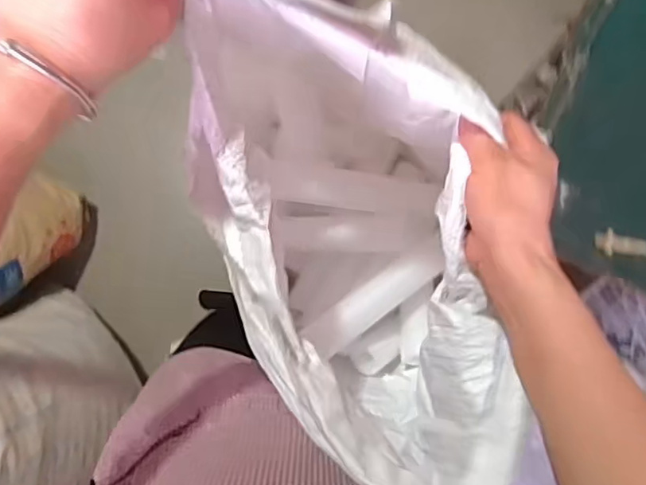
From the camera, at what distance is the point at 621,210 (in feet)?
1.941

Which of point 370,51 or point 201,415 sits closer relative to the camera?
point 370,51

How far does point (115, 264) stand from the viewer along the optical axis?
4.483 ft

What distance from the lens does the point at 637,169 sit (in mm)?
590

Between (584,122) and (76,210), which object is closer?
(584,122)

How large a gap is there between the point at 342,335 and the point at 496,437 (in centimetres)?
27.4

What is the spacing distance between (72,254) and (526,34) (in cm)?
106.6

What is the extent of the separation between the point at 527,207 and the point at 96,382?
0.871 metres

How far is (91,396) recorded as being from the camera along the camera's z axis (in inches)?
38.96

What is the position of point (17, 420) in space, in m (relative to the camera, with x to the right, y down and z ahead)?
(-0.417, 0.245, 0.839)

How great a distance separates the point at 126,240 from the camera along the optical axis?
1.373 metres

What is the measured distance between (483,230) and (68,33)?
253mm

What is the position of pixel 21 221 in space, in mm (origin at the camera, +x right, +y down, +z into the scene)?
(-515, -35, 1052)

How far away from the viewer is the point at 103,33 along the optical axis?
0.296 m

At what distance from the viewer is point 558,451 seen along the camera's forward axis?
34.6 centimetres

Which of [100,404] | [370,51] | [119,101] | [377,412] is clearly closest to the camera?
[370,51]

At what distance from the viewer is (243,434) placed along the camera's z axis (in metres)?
0.491

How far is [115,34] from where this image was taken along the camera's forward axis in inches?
11.81

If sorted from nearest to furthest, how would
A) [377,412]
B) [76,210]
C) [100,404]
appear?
[377,412] < [100,404] < [76,210]

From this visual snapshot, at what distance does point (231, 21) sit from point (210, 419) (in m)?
0.339

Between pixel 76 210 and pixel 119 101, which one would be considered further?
pixel 119 101

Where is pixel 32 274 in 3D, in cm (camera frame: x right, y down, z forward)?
(-51.0, 5.7, 107.8)

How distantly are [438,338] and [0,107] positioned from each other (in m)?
0.304
